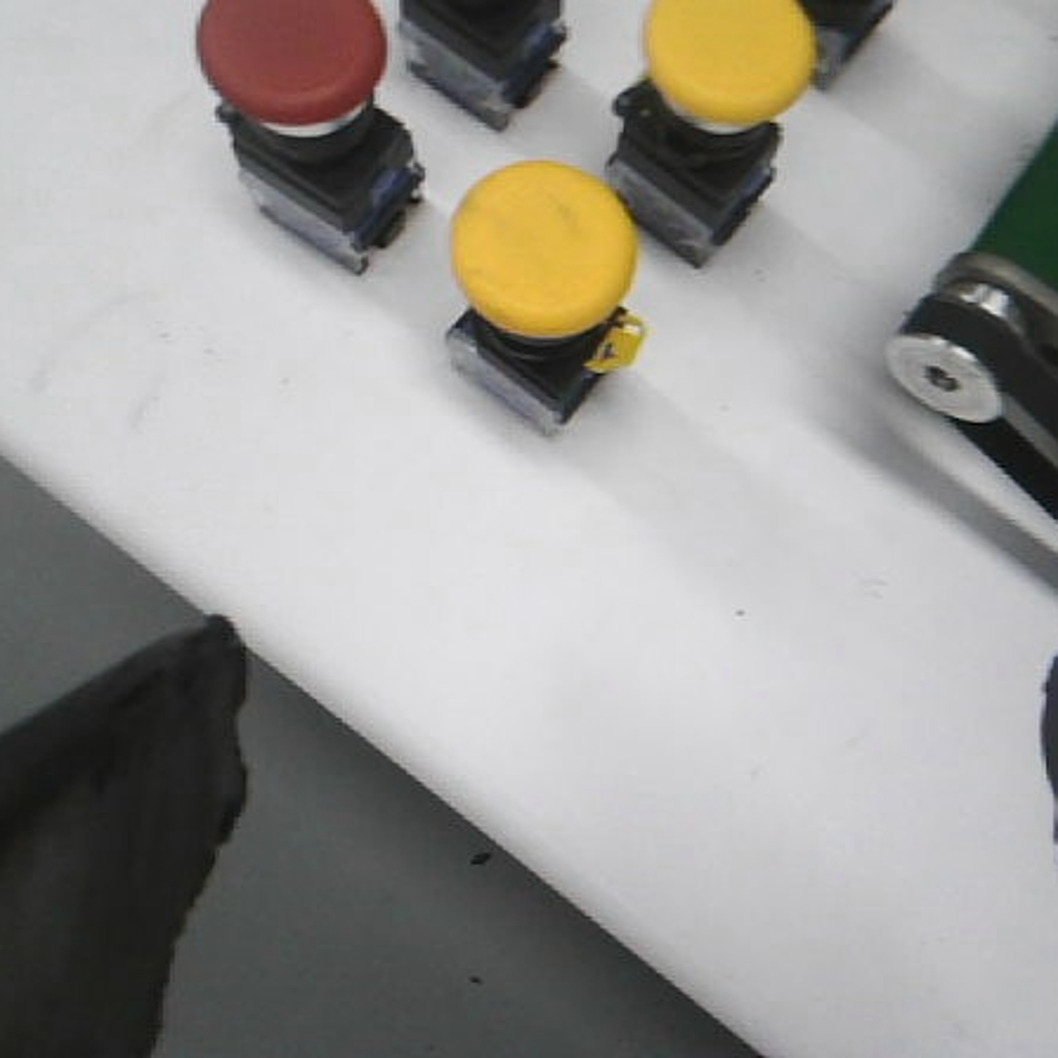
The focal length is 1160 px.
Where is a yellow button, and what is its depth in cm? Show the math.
Location: (728, 36)
Endpoints: (645, 46), (813, 46)
Size in the image = 813 - 645 = 168 px
Real size ≈ 3.6 cm
Depth = focal length · real size / size in the image = 1160 · 3.6 / 168 = 24.9 cm
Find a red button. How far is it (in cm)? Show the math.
Location: (291, 48)
Endpoints: (197, 43), (386, 43)
Size in the image = 386 - 197 = 189 px
Real size ≈ 3.7 cm
Depth = focal length · real size / size in the image = 1160 · 3.7 / 189 = 22.7 cm
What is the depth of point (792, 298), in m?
0.315
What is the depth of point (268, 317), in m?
0.294
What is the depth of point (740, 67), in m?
0.248
